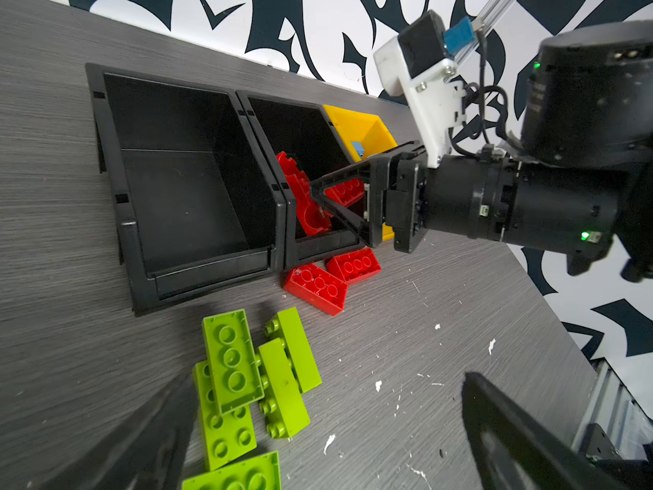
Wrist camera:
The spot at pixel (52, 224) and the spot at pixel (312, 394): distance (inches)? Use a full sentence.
The actual distance between the spot at pixel (52, 224) and the spot at pixel (312, 394) is close to 10.0 in.
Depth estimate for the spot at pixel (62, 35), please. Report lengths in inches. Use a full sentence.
The distance from the camera to the spot at pixel (62, 35) is 12.0 in.
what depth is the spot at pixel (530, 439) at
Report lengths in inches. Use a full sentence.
In this image, the depth of the spot at pixel (530, 439) is roughly 2.6 in.
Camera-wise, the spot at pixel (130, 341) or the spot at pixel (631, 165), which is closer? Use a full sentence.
Of the spot at pixel (130, 341) and the spot at pixel (631, 165), the lower depth value goes to the spot at pixel (631, 165).
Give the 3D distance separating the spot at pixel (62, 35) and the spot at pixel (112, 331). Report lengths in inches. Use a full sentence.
The straight-line distance between the spot at pixel (62, 35) and the spot at pixel (112, 331) is 13.3 in.
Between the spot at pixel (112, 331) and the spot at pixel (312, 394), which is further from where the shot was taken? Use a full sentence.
Ranking the spot at pixel (312, 394) and the spot at pixel (112, 331) by depth, the farther comes out as the spot at pixel (312, 394).
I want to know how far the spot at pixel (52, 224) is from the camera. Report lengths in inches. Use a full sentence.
The camera is separated from the spot at pixel (52, 224) by 8.5 in.
